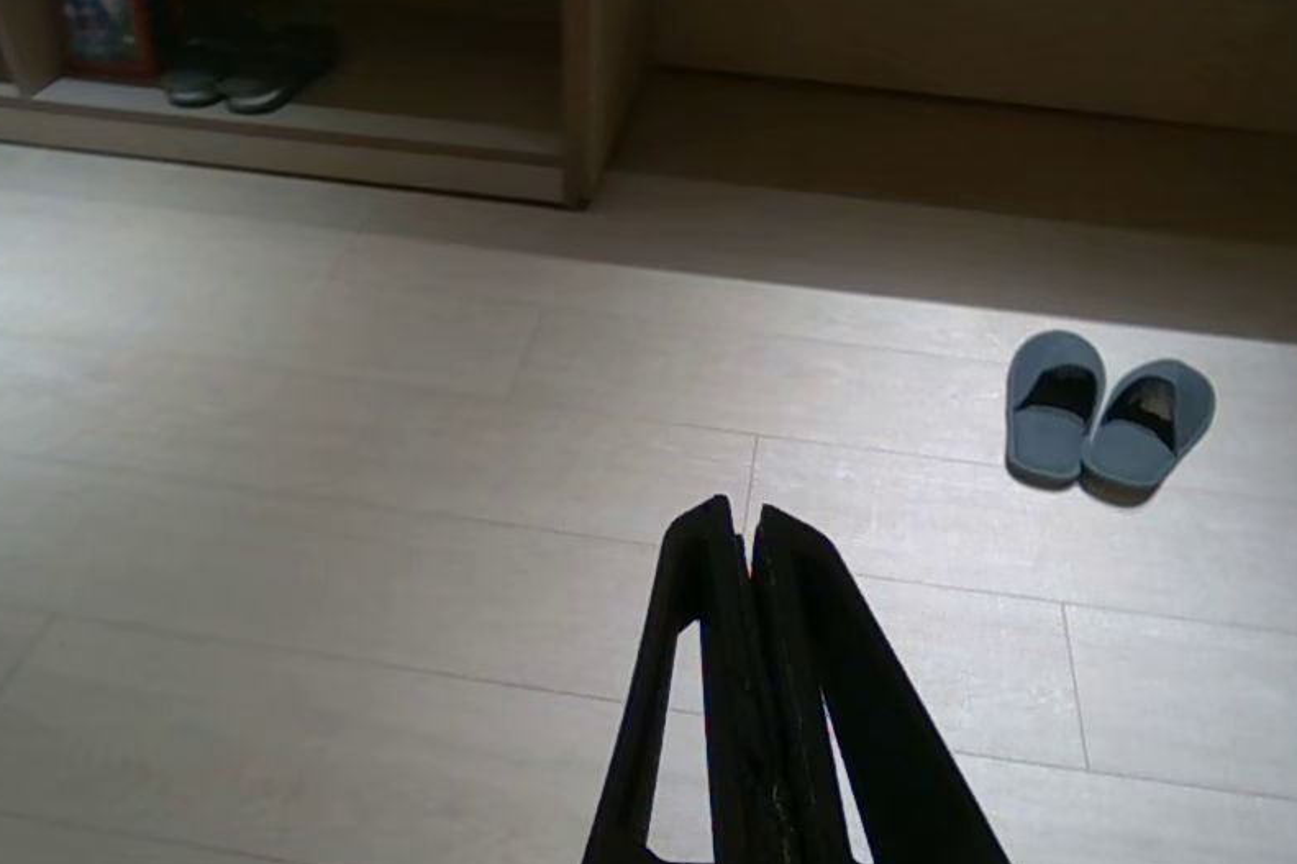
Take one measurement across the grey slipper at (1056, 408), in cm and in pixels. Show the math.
Real size: about 9.6 cm
Opposite edges: (1007, 407), (1095, 410)
Size in pixels = sqrt((1095 - 1007)^2 + (410 - 407)^2) = 88 px
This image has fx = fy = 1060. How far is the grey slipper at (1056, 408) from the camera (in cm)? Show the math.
Depth = focal length * real size / size in pixels = 1060 * 9.6 / 88 = 115.6 cm
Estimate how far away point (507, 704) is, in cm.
89.7
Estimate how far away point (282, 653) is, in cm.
92.4
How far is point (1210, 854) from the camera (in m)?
0.829
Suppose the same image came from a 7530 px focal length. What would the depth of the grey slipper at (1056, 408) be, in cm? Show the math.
Depth = focal length * real size / size in pixels = 7530 * 9.6 / 88 = 821.5 cm
